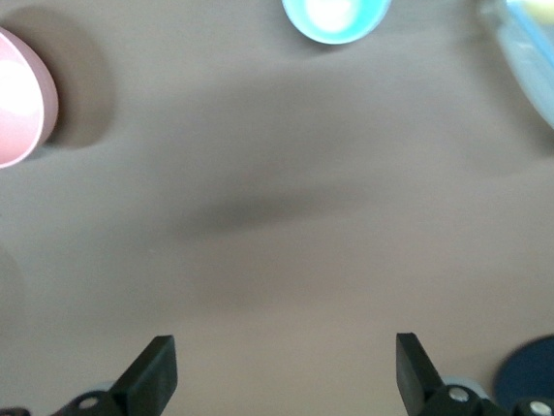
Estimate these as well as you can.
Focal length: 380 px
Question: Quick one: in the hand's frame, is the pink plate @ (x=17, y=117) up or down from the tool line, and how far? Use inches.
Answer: up: 4.7

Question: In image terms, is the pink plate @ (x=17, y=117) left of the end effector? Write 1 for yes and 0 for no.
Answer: 1

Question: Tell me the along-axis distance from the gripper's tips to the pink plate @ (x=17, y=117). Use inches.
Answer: 9.1

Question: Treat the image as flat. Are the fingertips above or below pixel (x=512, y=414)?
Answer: above

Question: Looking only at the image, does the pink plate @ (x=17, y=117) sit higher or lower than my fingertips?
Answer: higher

